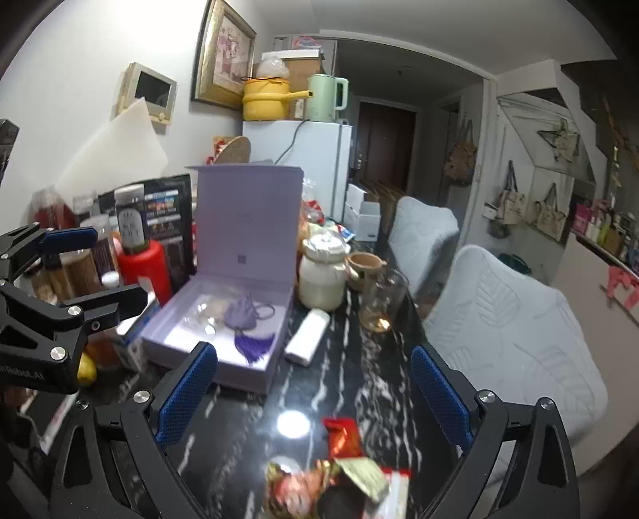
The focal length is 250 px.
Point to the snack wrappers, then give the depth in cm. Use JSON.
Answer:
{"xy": [363, 478], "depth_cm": 18.9}

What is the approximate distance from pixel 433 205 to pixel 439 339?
2.944 metres

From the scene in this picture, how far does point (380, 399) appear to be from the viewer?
33.0 centimetres

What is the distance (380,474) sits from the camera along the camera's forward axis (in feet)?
0.661

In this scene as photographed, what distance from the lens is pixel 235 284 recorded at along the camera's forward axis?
1.642 ft

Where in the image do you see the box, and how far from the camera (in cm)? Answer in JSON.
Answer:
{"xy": [248, 224], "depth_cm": 45.3}

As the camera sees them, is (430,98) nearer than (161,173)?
No

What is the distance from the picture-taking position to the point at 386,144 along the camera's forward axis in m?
3.296

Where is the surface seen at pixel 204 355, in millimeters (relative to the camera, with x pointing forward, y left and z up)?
(96, 48, -37)

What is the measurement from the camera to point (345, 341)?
443 millimetres

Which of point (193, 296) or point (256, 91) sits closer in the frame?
point (193, 296)

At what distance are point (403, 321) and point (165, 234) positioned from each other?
546 mm

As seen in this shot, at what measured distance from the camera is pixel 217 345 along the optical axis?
0.394 metres

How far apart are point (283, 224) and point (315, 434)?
35.3 cm

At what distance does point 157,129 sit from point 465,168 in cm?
214.4

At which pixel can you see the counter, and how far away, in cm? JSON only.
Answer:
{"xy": [360, 383], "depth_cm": 35.7}

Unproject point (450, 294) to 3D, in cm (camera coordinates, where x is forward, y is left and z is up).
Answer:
(46.4, -28.8, -4.5)

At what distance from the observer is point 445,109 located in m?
2.279

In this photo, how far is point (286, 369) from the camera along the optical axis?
37.3cm

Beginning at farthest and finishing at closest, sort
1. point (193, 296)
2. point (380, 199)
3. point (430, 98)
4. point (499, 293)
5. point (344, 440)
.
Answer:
point (430, 98)
point (380, 199)
point (193, 296)
point (499, 293)
point (344, 440)
